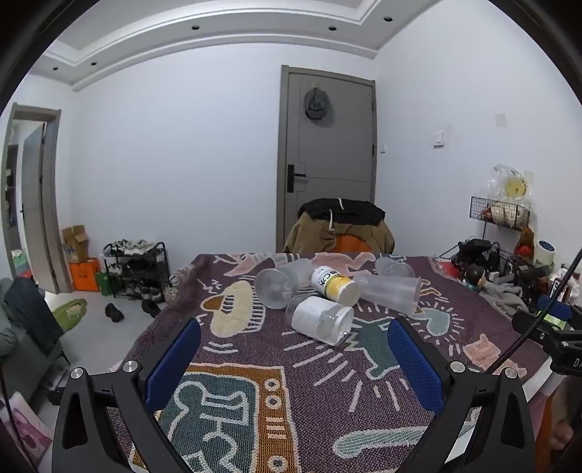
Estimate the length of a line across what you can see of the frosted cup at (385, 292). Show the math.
Real size: about 6.6 cm
Edge pixels: (385, 307), (387, 275)
Apparent size = sqrt((387 - 385)^2 + (307 - 275)^2) = 32 px
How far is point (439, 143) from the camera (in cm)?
99.2
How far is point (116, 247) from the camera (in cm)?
150.9
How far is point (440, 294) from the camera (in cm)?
50.2
